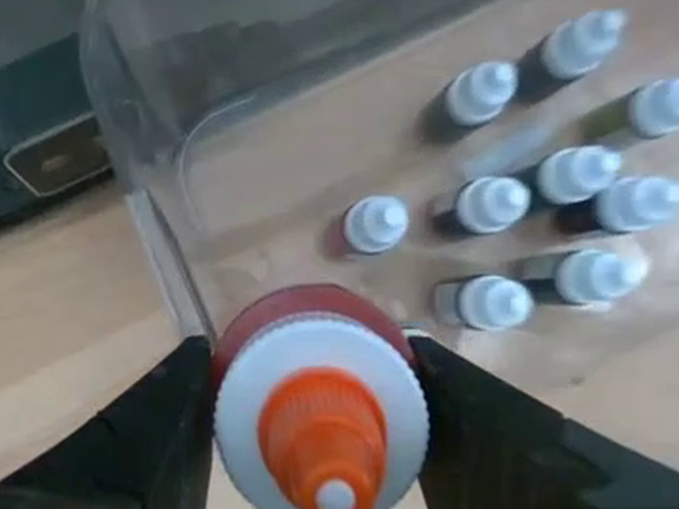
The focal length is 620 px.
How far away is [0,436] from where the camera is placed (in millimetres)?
205

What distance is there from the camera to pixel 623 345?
0.834ft

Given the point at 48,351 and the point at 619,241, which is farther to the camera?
the point at 619,241

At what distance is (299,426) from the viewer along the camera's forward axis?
0.238ft

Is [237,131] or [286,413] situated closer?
[286,413]

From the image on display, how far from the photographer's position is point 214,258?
0.227m

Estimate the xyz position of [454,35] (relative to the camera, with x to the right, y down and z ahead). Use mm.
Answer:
(44, -87, 254)

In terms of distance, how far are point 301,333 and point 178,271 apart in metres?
0.153

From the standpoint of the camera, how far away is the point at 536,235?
0.825ft

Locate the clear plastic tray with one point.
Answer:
(199, 42)

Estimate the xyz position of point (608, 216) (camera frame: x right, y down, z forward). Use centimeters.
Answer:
(8.7, -1.2, 21.9)

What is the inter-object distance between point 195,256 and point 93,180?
0.154 feet

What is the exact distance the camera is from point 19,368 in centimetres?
20.9

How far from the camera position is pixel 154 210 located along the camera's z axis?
224 millimetres

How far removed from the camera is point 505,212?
21.1 centimetres

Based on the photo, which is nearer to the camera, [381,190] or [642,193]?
[642,193]

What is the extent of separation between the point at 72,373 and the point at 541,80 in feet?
0.689

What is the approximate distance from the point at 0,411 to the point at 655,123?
0.819 ft
